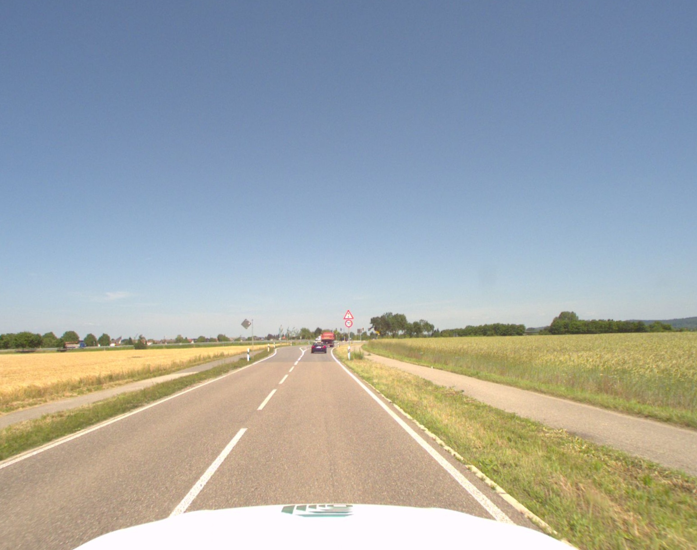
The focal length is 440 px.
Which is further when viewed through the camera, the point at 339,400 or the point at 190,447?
the point at 339,400

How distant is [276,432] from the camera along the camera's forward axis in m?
6.79

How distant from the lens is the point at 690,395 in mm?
11795

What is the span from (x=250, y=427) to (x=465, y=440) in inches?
140

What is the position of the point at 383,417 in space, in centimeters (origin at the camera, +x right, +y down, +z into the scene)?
(65, 270, 818)

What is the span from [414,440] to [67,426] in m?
6.37

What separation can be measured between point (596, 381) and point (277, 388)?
10.6m

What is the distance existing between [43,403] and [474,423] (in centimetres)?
1525

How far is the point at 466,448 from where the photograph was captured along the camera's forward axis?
19.5 feet

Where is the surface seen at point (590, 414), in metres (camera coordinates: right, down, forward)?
(5.66, 3.27, 10.52)

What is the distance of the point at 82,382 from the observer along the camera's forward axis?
19.7 metres

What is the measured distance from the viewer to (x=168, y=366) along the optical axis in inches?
1314

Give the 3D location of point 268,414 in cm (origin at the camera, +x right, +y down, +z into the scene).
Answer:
(-163, 277, 842)

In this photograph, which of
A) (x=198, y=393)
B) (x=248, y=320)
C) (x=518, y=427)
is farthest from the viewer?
(x=248, y=320)

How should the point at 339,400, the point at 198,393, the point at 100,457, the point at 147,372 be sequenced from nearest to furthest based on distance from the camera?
the point at 100,457 → the point at 339,400 → the point at 198,393 → the point at 147,372

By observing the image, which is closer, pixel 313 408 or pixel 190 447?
pixel 190 447

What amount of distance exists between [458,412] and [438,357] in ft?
79.2

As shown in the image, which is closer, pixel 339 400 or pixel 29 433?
pixel 29 433

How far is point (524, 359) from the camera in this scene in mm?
20149

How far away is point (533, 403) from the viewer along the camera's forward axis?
12.2 m

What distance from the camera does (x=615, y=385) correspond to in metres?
14.0

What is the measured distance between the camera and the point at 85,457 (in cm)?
540

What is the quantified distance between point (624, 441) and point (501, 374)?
12.3 metres
